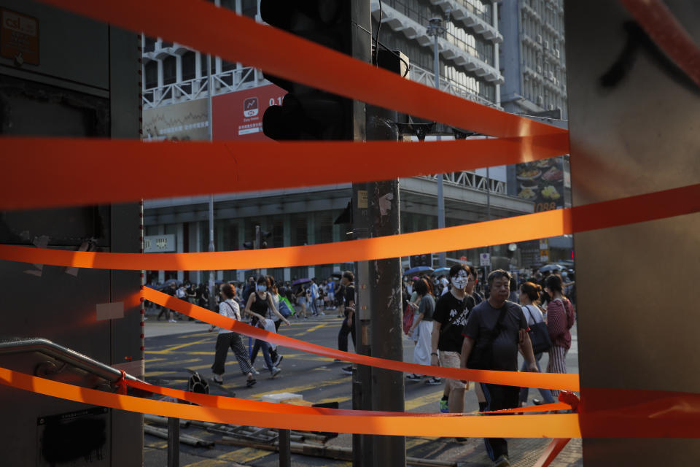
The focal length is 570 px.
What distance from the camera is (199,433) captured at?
6863 mm

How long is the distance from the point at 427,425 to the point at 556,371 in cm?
545

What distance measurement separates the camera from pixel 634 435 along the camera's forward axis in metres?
1.31

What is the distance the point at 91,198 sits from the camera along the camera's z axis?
107cm

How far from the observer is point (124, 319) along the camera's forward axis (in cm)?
360

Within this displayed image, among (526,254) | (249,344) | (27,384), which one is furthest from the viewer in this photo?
(526,254)

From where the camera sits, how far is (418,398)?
8.40 m

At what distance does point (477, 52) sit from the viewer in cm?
5531

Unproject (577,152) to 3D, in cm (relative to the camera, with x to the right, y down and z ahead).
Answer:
(54, -19, 135)

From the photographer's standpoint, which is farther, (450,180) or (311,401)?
(450,180)

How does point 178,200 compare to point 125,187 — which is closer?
point 125,187

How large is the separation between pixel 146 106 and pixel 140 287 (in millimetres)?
45550

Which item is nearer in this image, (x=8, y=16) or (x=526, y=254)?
(x=8, y=16)

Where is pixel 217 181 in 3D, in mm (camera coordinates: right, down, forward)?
(-299, -118, 1288)

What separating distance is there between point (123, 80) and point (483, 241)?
2713 mm

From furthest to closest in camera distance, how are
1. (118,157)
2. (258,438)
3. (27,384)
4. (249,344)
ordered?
(249,344) → (258,438) → (27,384) → (118,157)

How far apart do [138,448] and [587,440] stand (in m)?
3.11

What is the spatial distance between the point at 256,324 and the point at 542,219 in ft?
30.7

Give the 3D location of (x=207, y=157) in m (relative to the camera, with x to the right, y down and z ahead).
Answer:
(-0.32, -0.17, 1.28)

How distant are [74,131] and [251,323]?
8.20 m

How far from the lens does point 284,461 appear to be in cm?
431

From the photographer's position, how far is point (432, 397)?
8484mm

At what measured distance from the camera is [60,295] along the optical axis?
327 cm
